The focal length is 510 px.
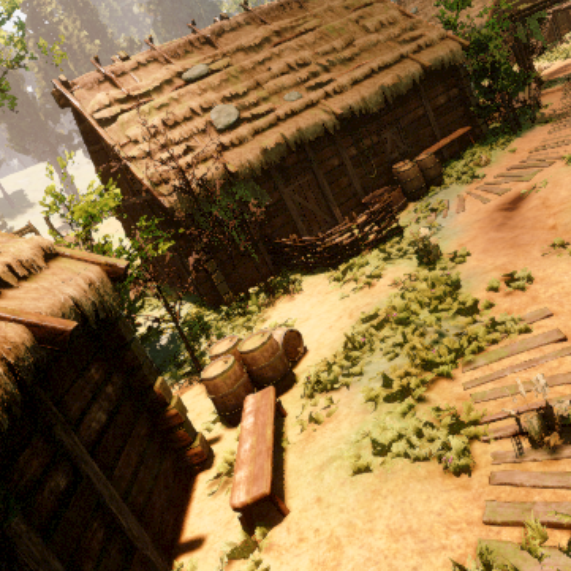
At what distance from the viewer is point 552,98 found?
19.4 m

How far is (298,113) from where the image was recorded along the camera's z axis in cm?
1558

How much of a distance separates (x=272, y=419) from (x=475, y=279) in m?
4.83

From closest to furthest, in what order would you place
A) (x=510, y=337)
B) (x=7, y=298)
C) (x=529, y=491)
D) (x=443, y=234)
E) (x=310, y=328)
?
1. (x=529, y=491)
2. (x=7, y=298)
3. (x=510, y=337)
4. (x=310, y=328)
5. (x=443, y=234)

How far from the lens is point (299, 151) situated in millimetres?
15623

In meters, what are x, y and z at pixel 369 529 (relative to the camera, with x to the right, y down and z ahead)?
(0.91, 2.61, 5.55)

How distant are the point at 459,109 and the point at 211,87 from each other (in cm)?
916

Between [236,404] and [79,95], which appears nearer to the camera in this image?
[236,404]

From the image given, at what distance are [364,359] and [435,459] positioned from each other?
250cm

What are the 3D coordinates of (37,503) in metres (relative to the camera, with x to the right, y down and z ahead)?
(-2.35, 2.06, 4.99)

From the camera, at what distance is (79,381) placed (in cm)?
637

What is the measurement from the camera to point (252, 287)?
1539cm

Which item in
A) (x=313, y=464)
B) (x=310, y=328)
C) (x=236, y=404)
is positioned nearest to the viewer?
(x=313, y=464)

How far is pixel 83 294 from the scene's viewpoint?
21.2ft

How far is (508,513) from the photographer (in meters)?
4.99

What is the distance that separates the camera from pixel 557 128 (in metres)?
15.7

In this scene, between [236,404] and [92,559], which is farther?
[236,404]

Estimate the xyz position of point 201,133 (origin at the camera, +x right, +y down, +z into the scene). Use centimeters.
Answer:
(-248, -457, 1503)

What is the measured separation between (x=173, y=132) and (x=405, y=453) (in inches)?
478

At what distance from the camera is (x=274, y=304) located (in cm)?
1312

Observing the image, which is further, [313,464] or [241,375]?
[241,375]

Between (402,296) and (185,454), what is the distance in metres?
4.95

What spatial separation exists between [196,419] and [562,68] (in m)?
25.1
